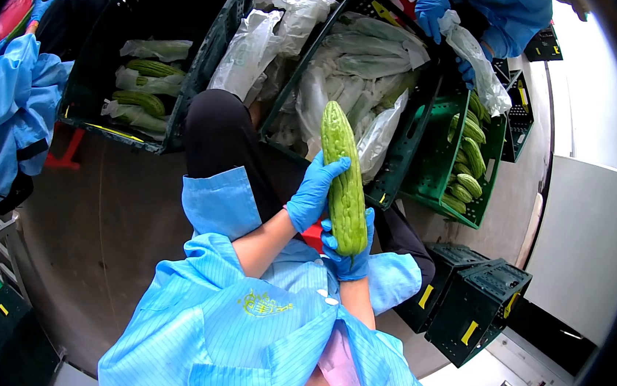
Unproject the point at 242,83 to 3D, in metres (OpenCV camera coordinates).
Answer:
(-0.187, -0.317, 0.581)

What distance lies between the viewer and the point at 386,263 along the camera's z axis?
21.03 inches

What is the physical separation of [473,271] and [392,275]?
650 millimetres

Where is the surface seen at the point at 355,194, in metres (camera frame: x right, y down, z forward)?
(0.083, 0.004, 0.391)

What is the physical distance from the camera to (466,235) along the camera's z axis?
120.3 centimetres

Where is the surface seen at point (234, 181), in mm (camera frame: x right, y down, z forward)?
(-104, -17, 309)

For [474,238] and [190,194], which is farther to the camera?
[474,238]

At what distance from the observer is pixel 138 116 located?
1.842 feet

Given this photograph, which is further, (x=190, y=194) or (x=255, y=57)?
(x=255, y=57)

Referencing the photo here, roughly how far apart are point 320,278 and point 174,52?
0.81 m

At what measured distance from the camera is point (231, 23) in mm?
507

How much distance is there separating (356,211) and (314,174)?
9.8 centimetres

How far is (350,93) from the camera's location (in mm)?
663

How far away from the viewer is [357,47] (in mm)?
641

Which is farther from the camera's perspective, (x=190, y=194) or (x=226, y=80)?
(x=226, y=80)

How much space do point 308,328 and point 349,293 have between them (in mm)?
227

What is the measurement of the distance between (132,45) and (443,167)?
1154mm

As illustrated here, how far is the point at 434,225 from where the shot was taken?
1.11 m

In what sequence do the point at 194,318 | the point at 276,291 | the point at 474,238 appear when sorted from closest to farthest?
1. the point at 194,318
2. the point at 276,291
3. the point at 474,238

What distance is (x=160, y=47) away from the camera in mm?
522

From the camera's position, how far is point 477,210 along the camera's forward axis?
84.1 cm

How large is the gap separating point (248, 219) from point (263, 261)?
0.254 feet

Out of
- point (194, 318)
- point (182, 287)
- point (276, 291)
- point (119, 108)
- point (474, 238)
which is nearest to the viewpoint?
point (194, 318)
